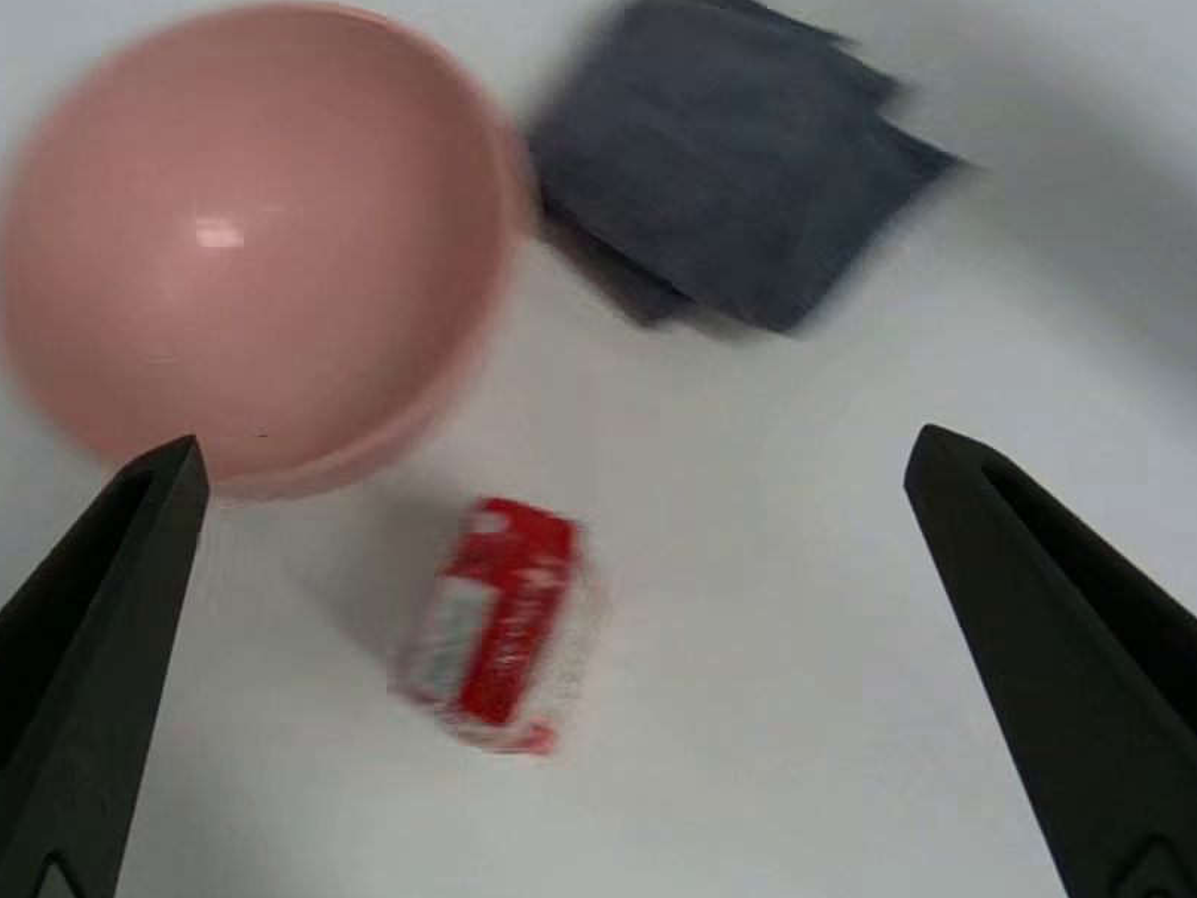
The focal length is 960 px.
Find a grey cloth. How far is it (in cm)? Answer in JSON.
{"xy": [729, 171], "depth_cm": 28.8}
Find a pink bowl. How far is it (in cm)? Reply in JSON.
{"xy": [266, 201], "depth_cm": 32.5}
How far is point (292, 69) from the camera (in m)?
0.30
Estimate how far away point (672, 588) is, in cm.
29.2
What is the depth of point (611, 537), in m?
0.30
